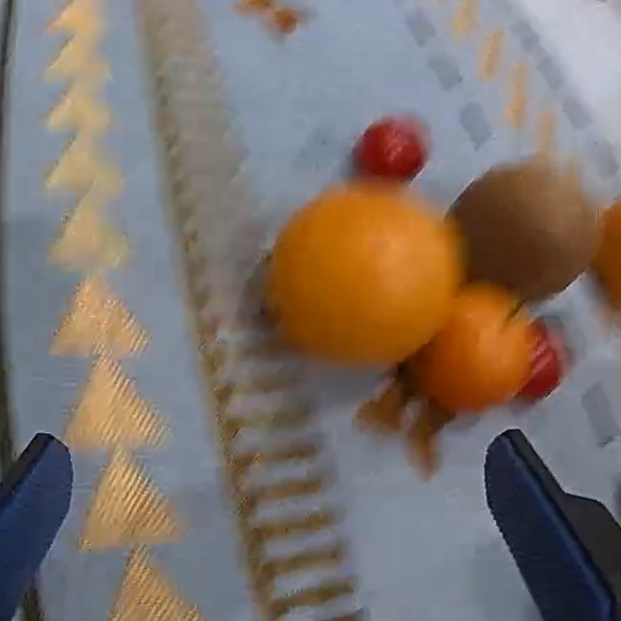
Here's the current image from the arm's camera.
(1) Before grasping, the arm should get the kiwi into the image centre. Should the camera yaw right or left?
Solution: Right
(2) If the large orange at (362,281) and the kiwi traded places, would the kiwi end up to the left or right of the large orange at (362,281)?
Solution: Left
